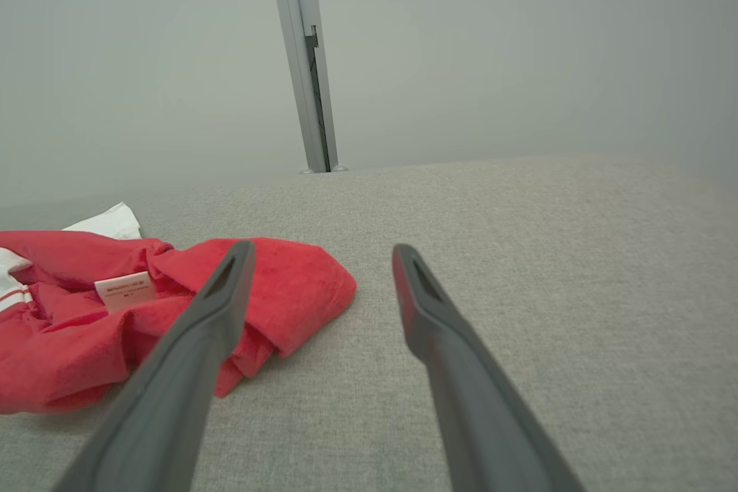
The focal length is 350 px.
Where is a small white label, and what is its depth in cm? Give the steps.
Location: (127, 290)
Endpoints: (101, 297), (151, 282)
Apparent span = sqrt((151 - 101)**2 + (297 - 282)**2) = 52 px
True span ~ 2.7 cm
Distance from the camera = focal length * true span / apparent span = 350 * 2.7 / 52 = 18.2 cm
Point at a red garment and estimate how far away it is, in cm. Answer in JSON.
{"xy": [44, 356], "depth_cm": 15.5}
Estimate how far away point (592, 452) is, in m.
0.14
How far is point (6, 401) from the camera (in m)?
0.16
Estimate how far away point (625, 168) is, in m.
0.34
